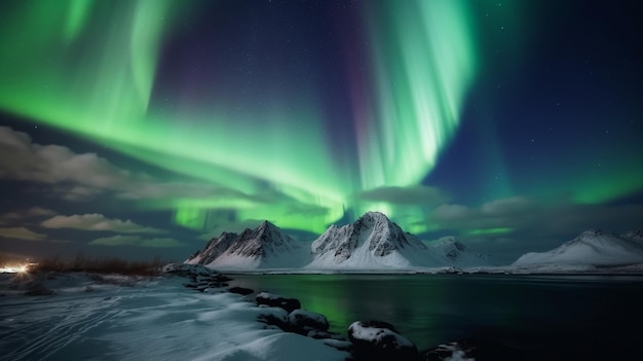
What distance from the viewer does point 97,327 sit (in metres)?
12.9

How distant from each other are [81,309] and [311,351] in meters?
14.1

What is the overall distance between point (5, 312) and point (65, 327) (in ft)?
19.0

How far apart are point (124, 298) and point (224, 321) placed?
979 centimetres

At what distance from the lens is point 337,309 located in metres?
33.7

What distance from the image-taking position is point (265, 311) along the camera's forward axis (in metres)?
18.3

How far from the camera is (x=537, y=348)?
57.5 ft

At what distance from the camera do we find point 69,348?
10422 millimetres

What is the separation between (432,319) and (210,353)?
2293 cm

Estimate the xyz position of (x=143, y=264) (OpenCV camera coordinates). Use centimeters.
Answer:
(-2954, 1396, 5194)

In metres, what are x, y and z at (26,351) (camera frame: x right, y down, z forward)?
(-9.52, 5.50, 10.10)

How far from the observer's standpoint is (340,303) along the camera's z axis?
127ft

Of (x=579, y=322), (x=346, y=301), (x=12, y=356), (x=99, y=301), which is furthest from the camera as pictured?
(x=346, y=301)

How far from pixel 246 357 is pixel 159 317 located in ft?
27.4

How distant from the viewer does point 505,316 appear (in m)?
29.2

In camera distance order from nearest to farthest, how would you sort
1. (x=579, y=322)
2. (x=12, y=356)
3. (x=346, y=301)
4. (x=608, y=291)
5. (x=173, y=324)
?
(x=12, y=356)
(x=173, y=324)
(x=579, y=322)
(x=346, y=301)
(x=608, y=291)

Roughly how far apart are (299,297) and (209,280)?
112ft

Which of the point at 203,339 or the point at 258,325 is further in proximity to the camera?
the point at 258,325

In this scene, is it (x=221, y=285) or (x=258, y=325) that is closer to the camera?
(x=258, y=325)

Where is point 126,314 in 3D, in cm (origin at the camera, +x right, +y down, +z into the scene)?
(-981, 673, 1580)

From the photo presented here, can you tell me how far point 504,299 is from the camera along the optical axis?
148 ft

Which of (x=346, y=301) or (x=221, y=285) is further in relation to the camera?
(x=221, y=285)

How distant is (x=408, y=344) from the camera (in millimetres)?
13453
